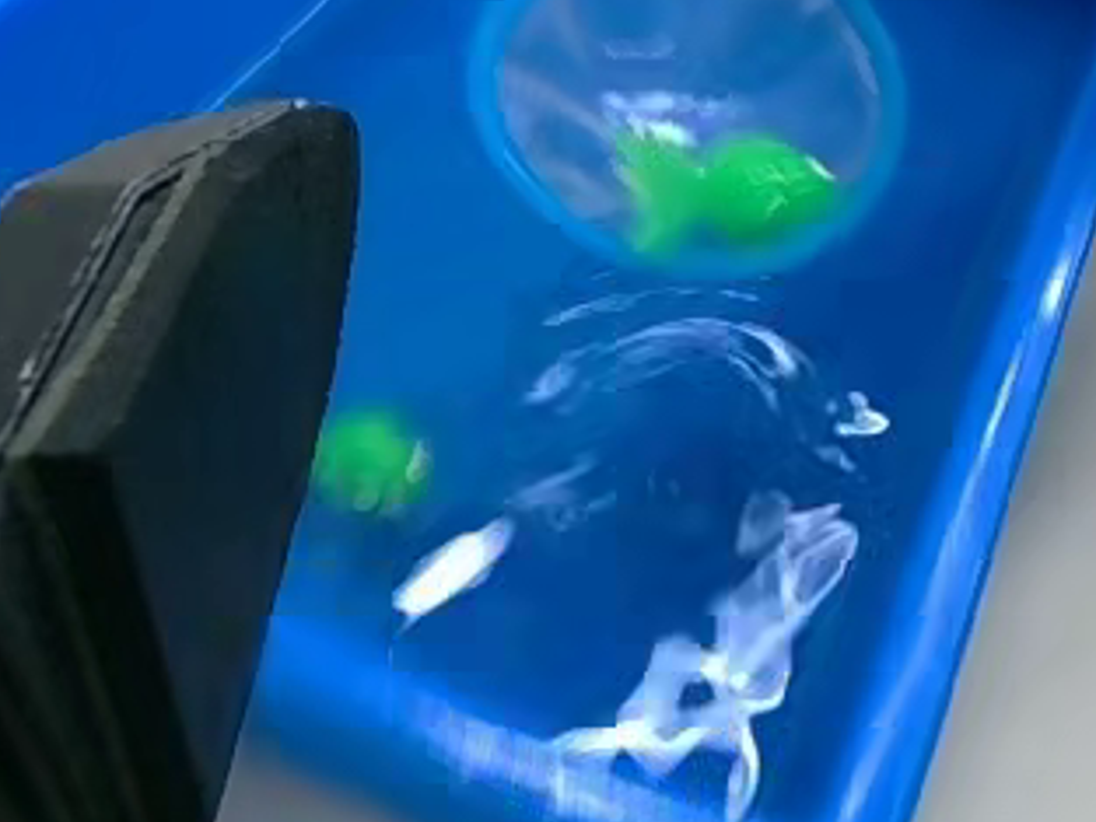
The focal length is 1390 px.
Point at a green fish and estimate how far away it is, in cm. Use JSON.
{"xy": [372, 466], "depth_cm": 23.7}
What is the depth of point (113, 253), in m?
0.07
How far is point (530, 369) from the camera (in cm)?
25.9
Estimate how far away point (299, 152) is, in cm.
8.4
